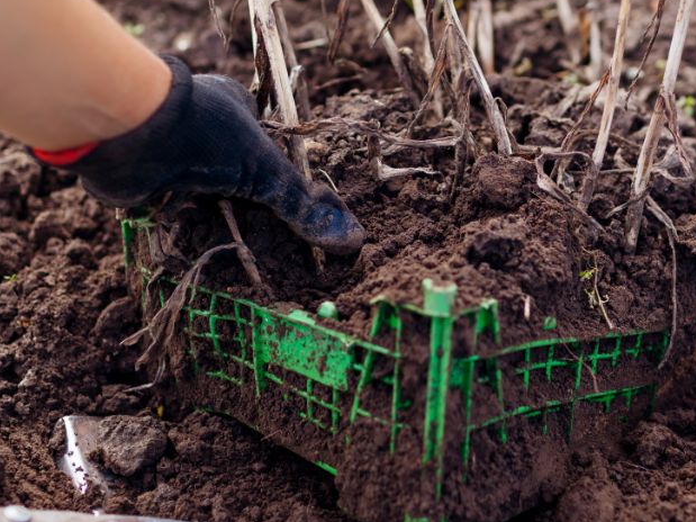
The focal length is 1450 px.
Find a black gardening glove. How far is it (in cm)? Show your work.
Location: (210, 160)
Endpoints: (35, 150), (361, 227)
Size in the image = √((361 - 35)² + (227 - 150)²) = 335 px
Physical size ≈ 18.3 cm
Depth = focal length · physical size / size in the image = 1450 · 18.3 / 335 = 79.2 cm
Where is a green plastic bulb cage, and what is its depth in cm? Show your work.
Location: (408, 396)
Endpoints: (145, 315), (620, 437)
Size in the image = √((620 - 145)² + (437 - 315)²) = 490 px
Physical size ≈ 27.2 cm
Depth = focal length · physical size / size in the image = 1450 · 27.2 / 490 = 80.5 cm
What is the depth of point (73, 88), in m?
0.704
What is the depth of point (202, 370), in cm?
88.0
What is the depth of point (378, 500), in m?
0.787
